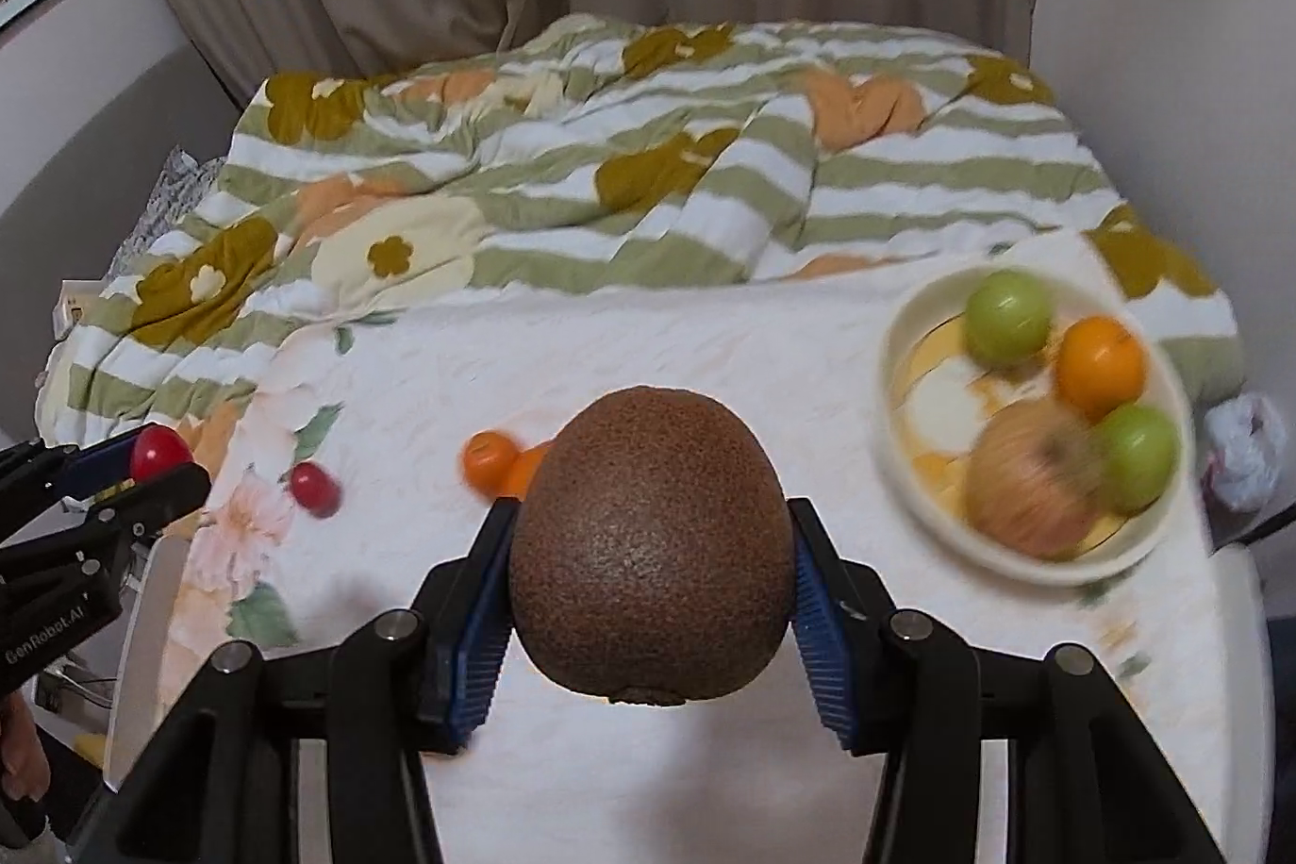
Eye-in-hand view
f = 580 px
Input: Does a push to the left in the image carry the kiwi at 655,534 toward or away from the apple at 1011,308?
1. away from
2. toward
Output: 1.
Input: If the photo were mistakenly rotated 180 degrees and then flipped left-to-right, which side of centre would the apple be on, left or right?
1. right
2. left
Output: 1.
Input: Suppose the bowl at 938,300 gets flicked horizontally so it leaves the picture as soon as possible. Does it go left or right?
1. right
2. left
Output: 1.
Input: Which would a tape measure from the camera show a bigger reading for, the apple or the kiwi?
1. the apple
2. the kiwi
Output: 1.
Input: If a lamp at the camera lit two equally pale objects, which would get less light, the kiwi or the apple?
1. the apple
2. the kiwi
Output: 1.
